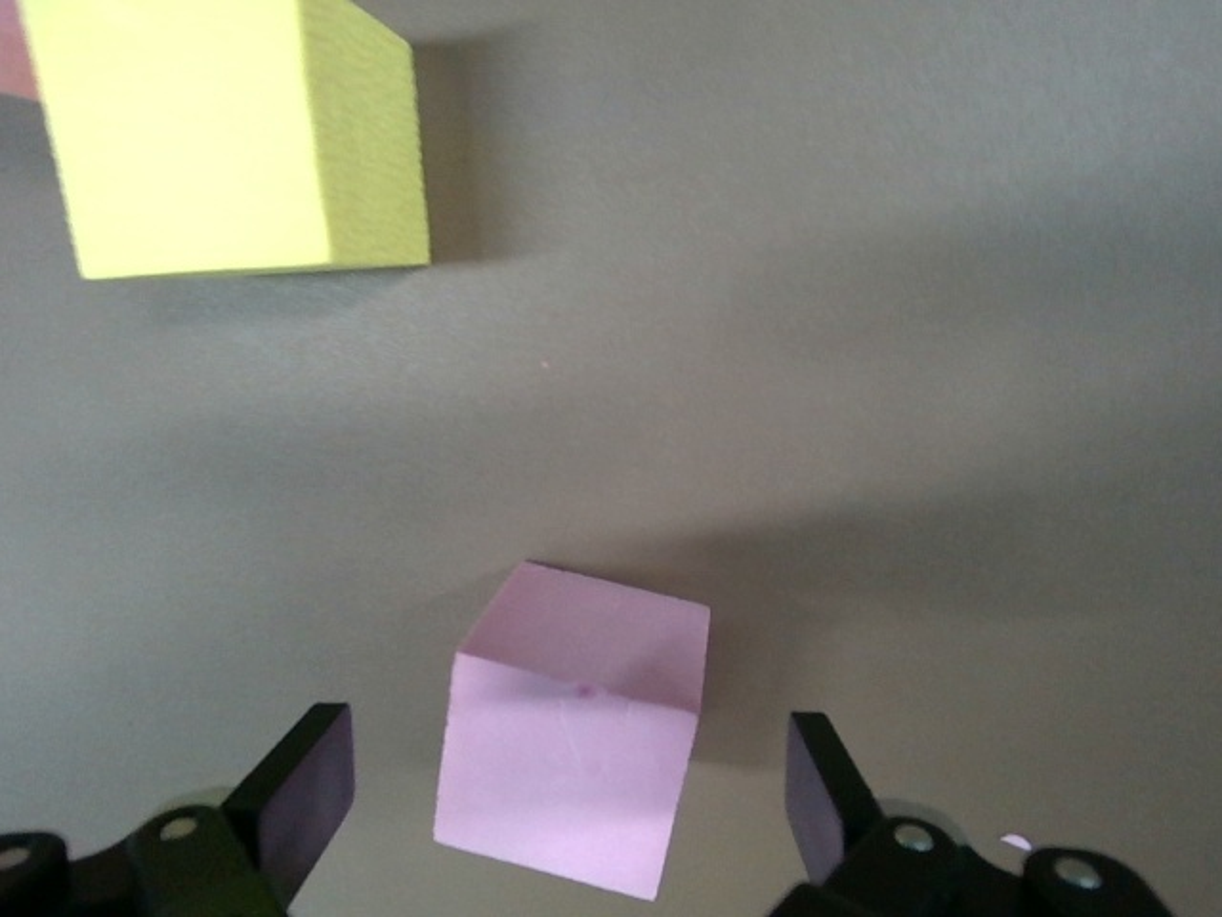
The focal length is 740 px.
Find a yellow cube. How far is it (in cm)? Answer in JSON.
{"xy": [230, 136], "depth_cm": 15.6}
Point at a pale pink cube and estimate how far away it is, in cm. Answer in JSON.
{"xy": [573, 746], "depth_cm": 18.3}
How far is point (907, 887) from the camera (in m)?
0.094
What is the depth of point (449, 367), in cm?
22.5
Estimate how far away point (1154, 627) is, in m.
0.215
